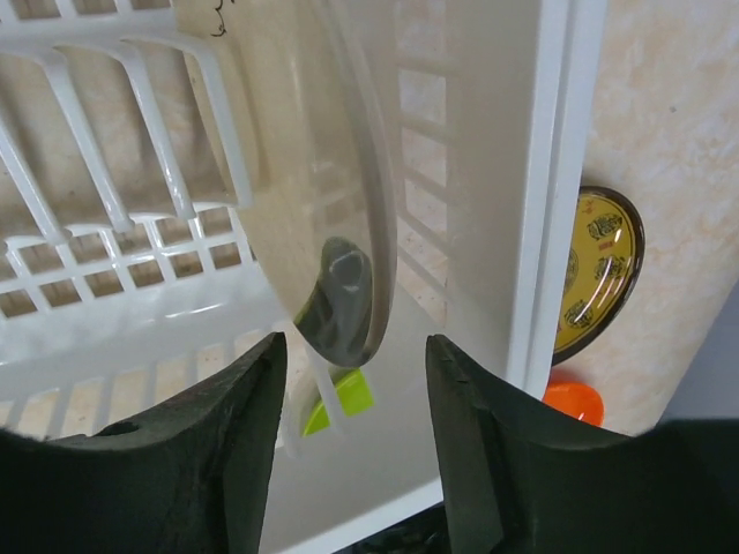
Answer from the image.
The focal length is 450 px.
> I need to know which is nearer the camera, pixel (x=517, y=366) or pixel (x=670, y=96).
pixel (x=517, y=366)
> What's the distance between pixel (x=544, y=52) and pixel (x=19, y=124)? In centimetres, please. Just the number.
20.3
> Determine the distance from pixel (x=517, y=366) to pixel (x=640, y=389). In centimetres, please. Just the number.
39.9
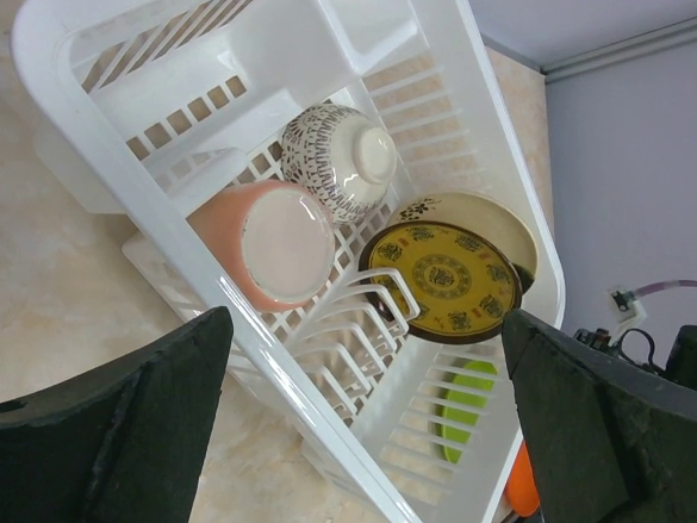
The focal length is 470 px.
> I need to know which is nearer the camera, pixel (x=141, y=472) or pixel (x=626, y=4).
pixel (x=141, y=472)
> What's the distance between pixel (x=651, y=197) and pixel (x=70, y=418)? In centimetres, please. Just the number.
91.2
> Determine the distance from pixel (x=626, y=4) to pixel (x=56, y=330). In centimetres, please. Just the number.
79.4
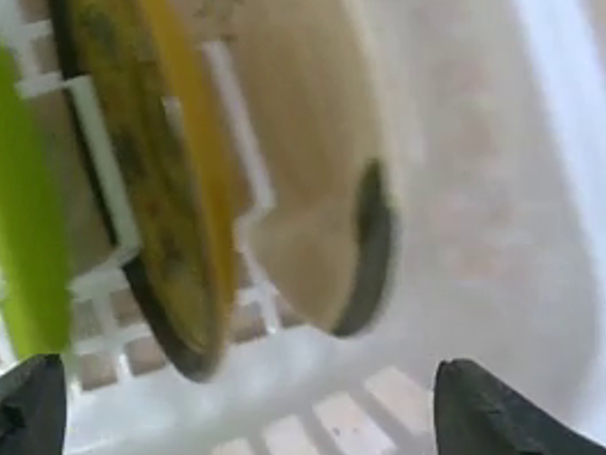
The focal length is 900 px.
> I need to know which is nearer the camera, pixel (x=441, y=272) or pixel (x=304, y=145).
pixel (x=304, y=145)
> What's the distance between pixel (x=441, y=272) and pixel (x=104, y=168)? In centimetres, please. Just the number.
12.8
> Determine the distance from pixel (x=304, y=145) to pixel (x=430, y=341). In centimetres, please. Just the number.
10.1
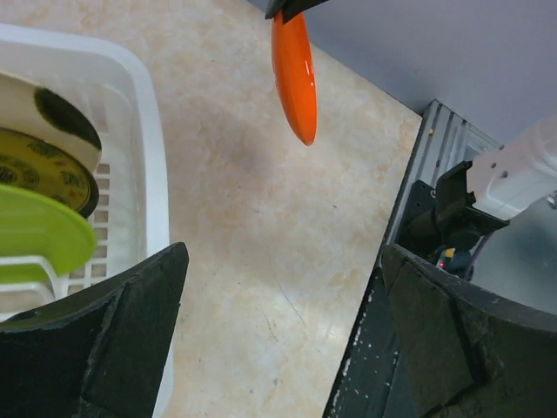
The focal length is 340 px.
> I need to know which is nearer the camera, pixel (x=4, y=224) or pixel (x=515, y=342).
pixel (x=515, y=342)
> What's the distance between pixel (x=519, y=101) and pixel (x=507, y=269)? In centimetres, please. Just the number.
30.1
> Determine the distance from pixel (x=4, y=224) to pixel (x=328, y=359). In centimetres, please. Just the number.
34.8
